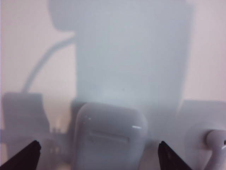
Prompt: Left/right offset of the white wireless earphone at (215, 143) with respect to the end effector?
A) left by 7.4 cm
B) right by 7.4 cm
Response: B)

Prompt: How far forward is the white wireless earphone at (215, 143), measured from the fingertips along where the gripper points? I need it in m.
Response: 0.008 m

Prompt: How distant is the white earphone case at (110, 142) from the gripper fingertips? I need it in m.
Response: 0.008 m

